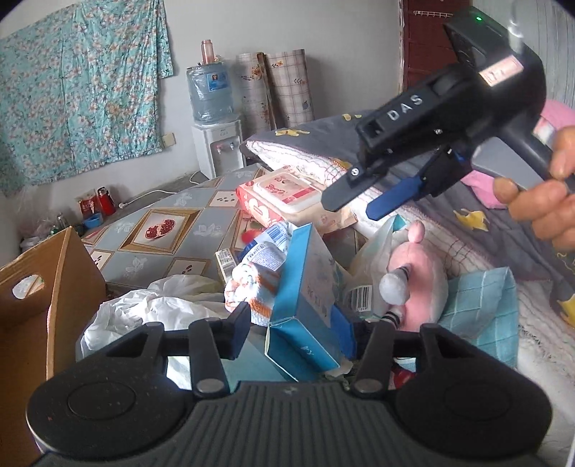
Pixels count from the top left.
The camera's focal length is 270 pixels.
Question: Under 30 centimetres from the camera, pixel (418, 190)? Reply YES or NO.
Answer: YES

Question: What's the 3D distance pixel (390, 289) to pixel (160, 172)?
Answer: 181.7 centimetres

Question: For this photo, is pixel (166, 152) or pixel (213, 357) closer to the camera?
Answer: pixel (213, 357)

